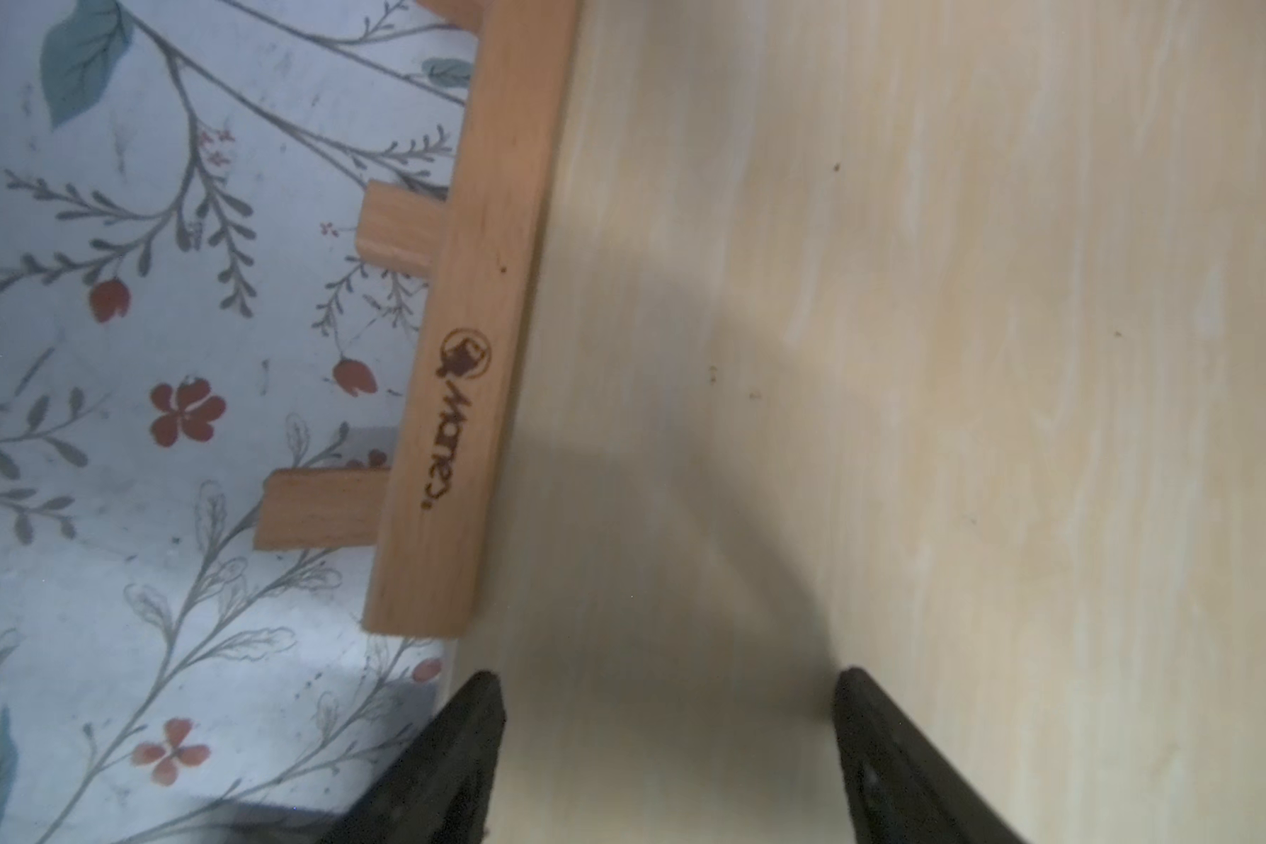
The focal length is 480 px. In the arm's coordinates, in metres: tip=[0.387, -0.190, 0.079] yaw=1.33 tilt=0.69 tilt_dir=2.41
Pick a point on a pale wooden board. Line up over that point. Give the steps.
Pale wooden board: at (927, 423)
Where the gripper would land: (654, 681)
Gap right in the picture: about 0.058 m
Gap up in the picture: about 0.051 m
Picture right, in the arm's axes = (cos(yaw), sin(yaw)) = (cos(1.33), sin(1.33)) = (0.238, 0.971)
Picture up, in the arm's axes = (-sin(yaw), cos(yaw)) = (-0.971, 0.238)
Move = gap right * picture right + gap up * picture up = 0.058 * (0.238, 0.971) + 0.051 * (-0.971, 0.238) = (-0.036, 0.068) m
Target = tip + move = (0.387, -0.190) + (-0.036, 0.068) = (0.351, -0.122) m
Length of the move = sqrt((-0.036)^2 + 0.068^2) = 0.077 m
Lined up before the move (within 0.02 m)? 0.077 >= 0.02, so no
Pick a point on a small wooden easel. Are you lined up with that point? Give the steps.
Small wooden easel: at (413, 508)
Where the gripper would land: (654, 681)
Gap right in the picture: about -0.049 m
Gap up in the picture: about 0.034 m
Picture right, in the arm's axes = (cos(yaw), sin(yaw)) = (cos(1.33), sin(1.33)) = (0.238, 0.971)
Picture up, in the arm's axes = (-sin(yaw), cos(yaw)) = (-0.971, 0.238)
Move = gap right * picture right + gap up * picture up = -0.049 * (0.238, 0.971) + 0.034 * (-0.971, 0.238) = (-0.045, -0.039) m
Target = tip + move = (0.387, -0.190) + (-0.045, -0.039) = (0.342, -0.229) m
Length of the move = sqrt((-0.045)^2 + (-0.039)^2) = 0.060 m
Lined up (within 0.02 m)? 0.060 >= 0.02, so no
